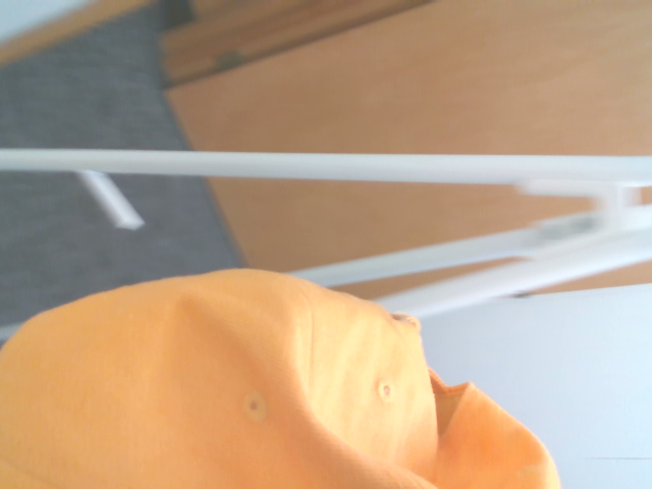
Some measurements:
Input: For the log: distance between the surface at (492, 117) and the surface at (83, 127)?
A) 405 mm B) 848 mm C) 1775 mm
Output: B)
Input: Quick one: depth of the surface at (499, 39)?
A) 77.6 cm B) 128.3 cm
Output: B)
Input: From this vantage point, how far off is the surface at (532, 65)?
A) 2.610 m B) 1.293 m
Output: B)
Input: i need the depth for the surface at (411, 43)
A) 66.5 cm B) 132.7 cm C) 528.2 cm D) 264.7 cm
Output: B)
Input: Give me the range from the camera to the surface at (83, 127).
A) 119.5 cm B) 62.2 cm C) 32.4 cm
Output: A)
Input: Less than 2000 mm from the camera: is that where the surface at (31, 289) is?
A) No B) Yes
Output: B)
